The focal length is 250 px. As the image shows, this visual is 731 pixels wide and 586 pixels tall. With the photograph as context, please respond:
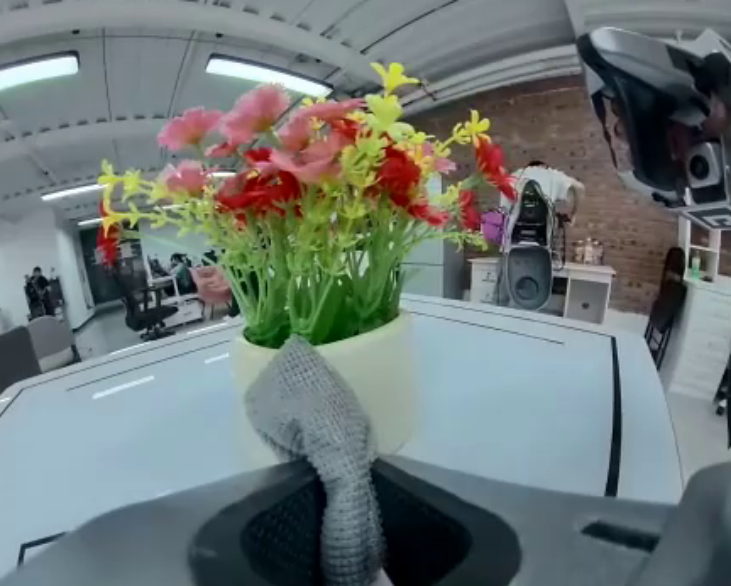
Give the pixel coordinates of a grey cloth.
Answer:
[318,441]

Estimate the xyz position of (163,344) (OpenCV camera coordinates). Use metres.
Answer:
(-0.346, 0.080, 0.357)

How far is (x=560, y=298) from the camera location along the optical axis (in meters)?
1.998

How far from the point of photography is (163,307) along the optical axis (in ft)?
8.140

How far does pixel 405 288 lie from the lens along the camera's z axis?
2.928 meters

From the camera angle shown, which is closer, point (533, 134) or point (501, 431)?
point (501, 431)

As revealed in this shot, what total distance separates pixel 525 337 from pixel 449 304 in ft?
0.608

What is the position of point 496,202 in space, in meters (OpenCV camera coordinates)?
(1.409, -0.998, 2.618)

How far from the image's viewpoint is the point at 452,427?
0.166 m

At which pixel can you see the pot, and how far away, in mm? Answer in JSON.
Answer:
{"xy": [391, 383], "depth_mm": 136}

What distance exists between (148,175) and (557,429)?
6348 mm

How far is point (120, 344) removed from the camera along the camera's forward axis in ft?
8.502

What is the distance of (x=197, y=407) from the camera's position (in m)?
0.189

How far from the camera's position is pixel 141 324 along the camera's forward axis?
7.326ft

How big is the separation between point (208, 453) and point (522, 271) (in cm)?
201.6

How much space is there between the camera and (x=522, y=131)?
7.408 feet

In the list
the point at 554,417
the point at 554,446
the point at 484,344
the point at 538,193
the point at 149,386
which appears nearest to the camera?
the point at 554,446

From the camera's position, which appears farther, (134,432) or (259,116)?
(134,432)

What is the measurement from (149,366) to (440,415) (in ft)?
1.213
